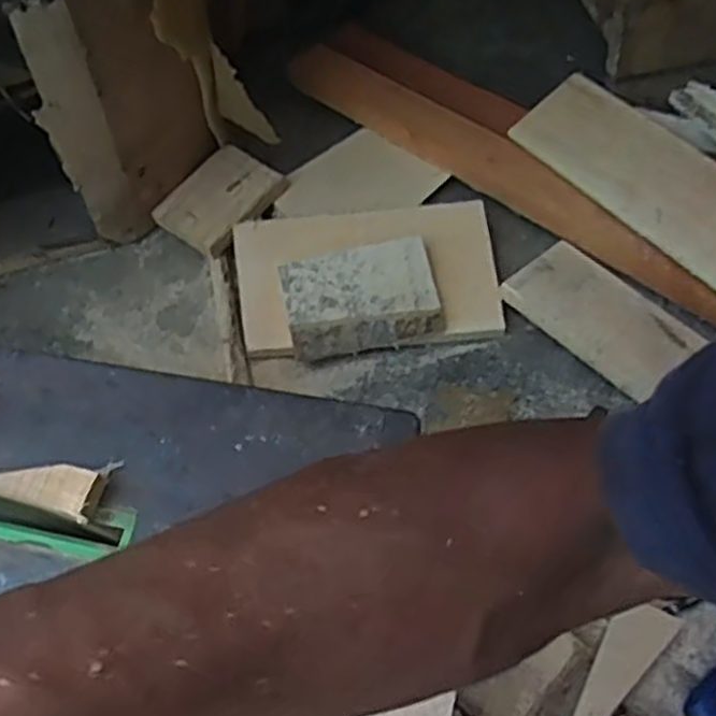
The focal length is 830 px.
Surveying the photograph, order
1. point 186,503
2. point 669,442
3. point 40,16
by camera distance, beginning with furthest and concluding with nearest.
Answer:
point 40,16, point 186,503, point 669,442

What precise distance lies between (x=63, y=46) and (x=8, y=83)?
0.395 ft

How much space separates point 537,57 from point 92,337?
61.5cm

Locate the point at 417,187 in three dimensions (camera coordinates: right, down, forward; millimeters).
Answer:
(65, -188, 921)

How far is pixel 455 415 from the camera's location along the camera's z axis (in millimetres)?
775

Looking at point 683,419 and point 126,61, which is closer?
point 683,419

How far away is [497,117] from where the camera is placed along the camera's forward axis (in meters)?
0.90

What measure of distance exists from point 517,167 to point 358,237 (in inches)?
7.10

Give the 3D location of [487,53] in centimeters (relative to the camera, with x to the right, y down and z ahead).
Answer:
(16.7, -39.6, 109.0)

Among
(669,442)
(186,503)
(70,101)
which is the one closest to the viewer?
(669,442)

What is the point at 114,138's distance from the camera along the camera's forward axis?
2.572ft

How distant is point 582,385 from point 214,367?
0.35 meters

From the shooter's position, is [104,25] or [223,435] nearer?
[223,435]

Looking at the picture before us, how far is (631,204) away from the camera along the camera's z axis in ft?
2.64

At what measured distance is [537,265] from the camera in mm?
826

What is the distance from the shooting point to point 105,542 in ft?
1.60

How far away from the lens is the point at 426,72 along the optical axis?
96.6 cm

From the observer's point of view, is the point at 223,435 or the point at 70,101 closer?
the point at 223,435

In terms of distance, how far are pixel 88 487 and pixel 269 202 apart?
480 mm

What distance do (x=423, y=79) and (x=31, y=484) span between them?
680 millimetres

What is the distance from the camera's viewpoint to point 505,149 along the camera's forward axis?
0.88 metres

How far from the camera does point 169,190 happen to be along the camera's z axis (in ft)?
2.95

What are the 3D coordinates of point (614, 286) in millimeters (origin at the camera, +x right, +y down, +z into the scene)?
(246, -69, 809)
